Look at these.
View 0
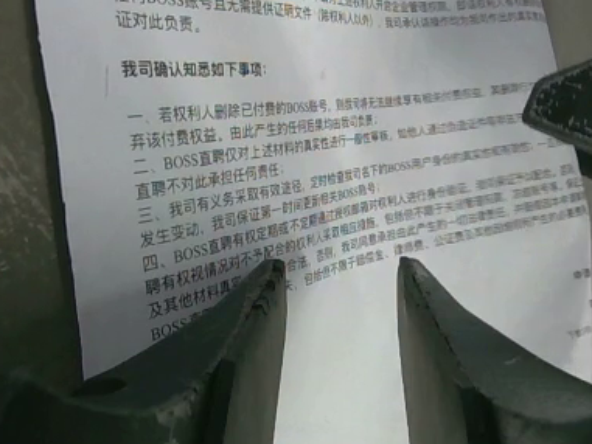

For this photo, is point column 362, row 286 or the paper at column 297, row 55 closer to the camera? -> the paper at column 297, row 55
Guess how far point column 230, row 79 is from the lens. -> about 0.141 m
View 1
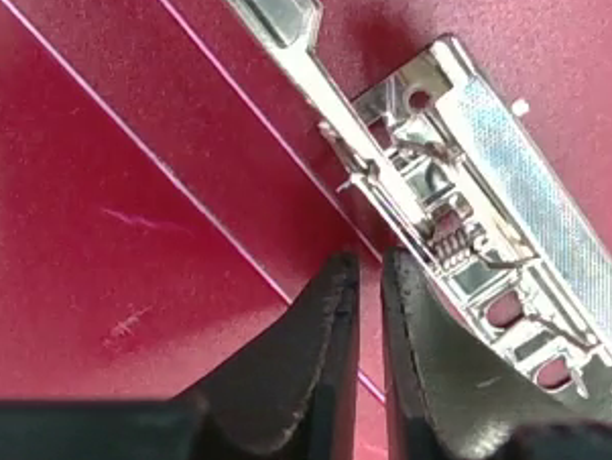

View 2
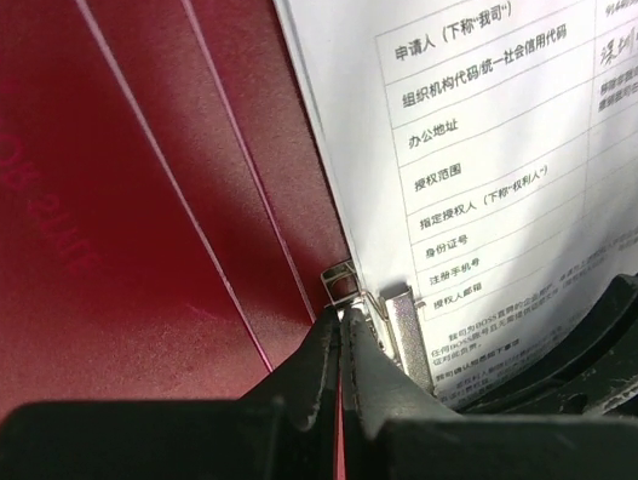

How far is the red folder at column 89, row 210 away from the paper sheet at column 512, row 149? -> about 0.116 m
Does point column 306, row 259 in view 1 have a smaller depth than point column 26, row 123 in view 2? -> no
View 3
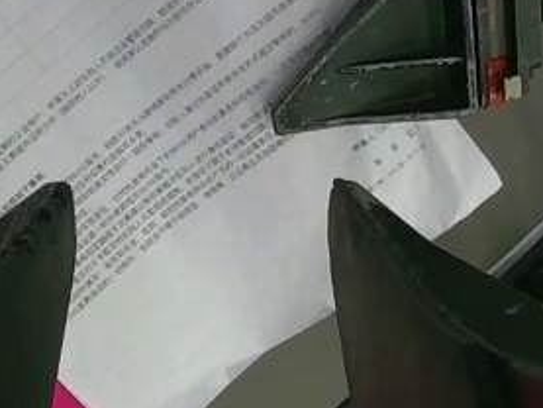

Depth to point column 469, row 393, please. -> about 0.074 m
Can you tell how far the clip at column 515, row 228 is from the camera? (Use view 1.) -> about 0.146 m
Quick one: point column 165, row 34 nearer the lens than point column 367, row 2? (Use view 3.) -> no
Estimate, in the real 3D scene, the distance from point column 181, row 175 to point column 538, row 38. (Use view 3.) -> about 0.176 m
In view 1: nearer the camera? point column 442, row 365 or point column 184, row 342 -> point column 442, row 365
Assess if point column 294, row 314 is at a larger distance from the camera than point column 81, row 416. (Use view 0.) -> yes
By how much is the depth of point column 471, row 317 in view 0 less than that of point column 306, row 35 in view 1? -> 0.021 m
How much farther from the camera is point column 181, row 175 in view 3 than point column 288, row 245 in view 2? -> 0.252 m
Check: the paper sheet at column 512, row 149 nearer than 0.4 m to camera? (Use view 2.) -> yes
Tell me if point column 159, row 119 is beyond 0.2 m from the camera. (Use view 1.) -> no
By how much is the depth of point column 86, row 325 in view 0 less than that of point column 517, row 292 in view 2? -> 0.055 m
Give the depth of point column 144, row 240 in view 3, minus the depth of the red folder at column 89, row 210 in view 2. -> 0.264 m
